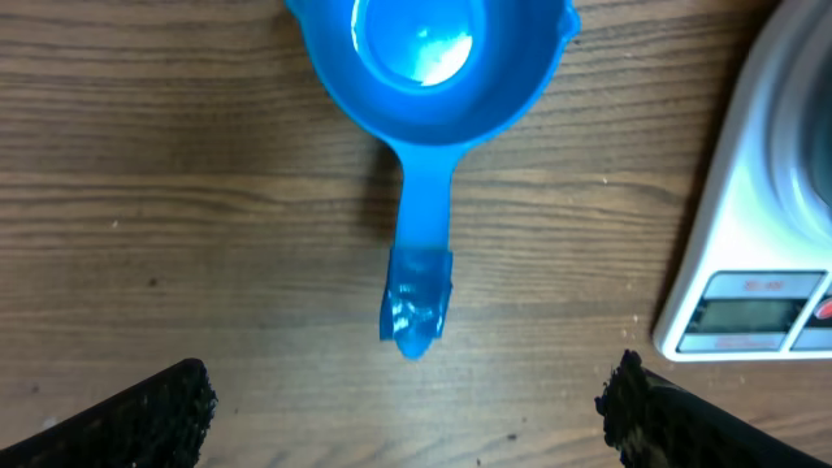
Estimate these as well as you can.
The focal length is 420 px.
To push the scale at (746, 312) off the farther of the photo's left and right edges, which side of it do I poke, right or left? right
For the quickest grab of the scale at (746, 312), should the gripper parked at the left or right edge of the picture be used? right
